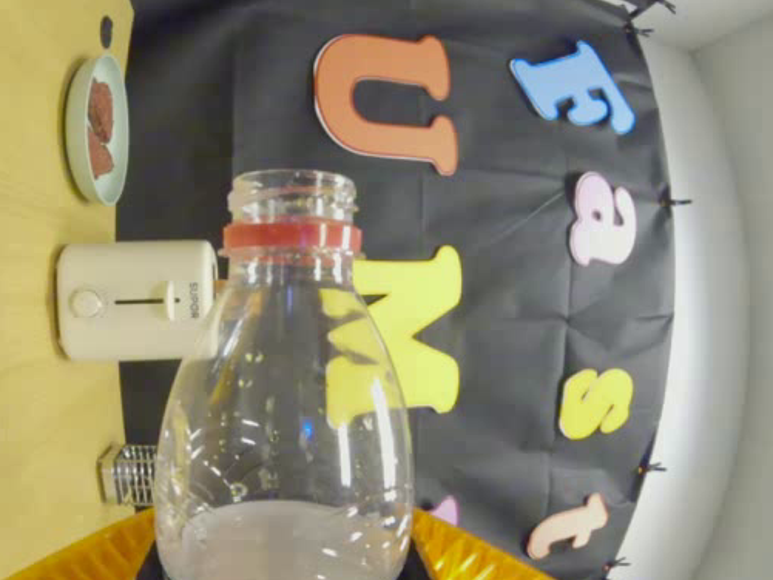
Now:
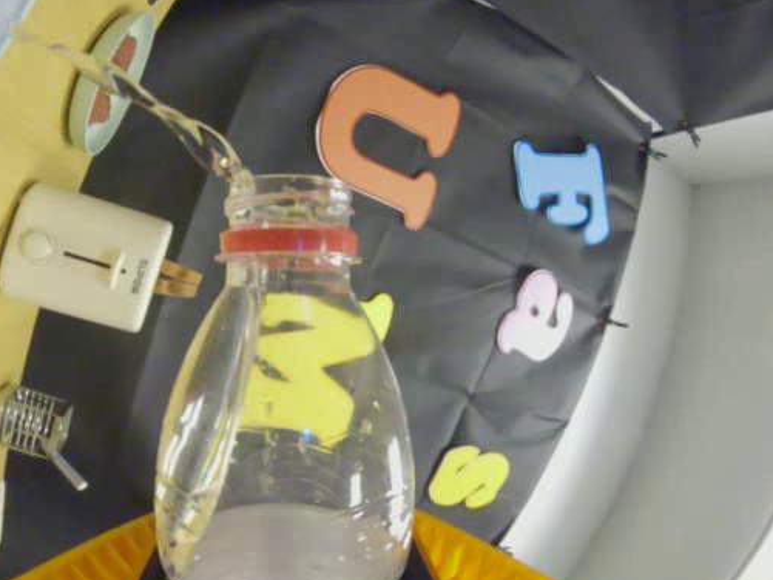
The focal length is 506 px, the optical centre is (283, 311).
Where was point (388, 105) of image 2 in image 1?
[374, 67]
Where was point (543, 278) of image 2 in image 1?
[592, 180]
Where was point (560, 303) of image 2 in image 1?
[618, 199]
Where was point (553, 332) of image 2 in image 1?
[622, 230]
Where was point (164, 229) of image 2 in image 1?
[201, 249]
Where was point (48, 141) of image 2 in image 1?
[62, 203]
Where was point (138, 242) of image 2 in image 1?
[181, 269]
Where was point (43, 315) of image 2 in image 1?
[123, 368]
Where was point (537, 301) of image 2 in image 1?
[595, 205]
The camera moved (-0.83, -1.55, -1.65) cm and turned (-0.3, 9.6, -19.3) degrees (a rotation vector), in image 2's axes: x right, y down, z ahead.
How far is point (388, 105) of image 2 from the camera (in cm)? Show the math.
Match in image 1: (374, 67)
Lens distortion: too large to triangulate
Depth by eye: about 89.0 cm
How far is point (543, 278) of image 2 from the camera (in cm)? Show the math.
Match in image 1: (592, 180)
Lens distortion: too large to triangulate
Depth by eye: about 112.6 cm
